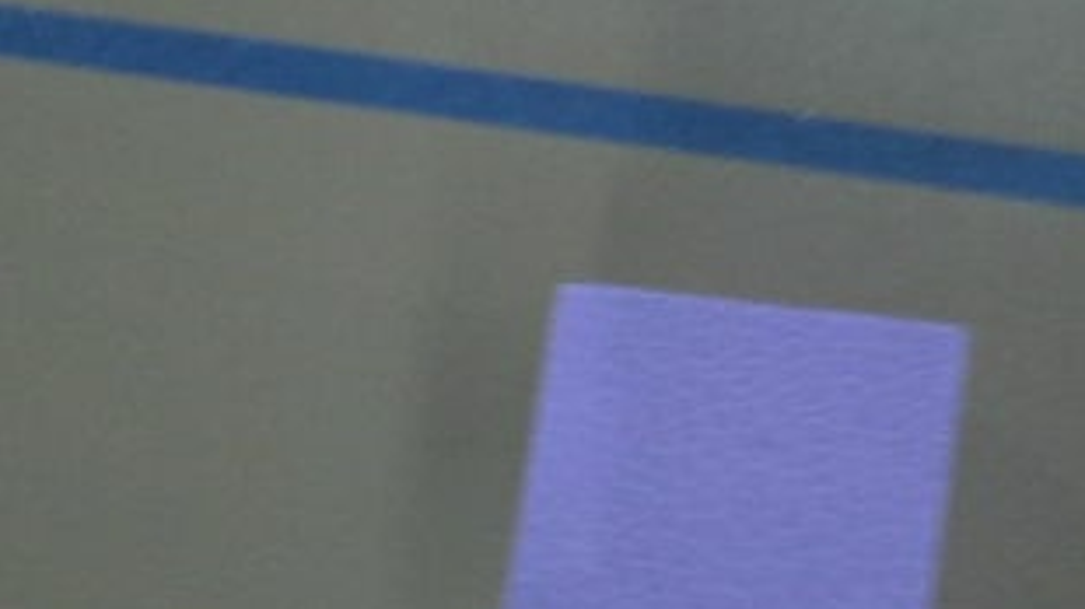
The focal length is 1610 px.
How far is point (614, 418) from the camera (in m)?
0.24
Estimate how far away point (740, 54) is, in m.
0.30
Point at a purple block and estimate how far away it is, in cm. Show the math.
Pixel: (736, 484)
Endpoints: (527, 486), (941, 538)
Size in pixels = sqrt((941 - 527)^2 + (538 - 486)^2) = 417 px
Real size: about 6.1 cm
Distance = focal length * real size / size in pixels = 1610 * 6.1 / 417 = 23.6 cm
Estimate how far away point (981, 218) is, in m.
0.30
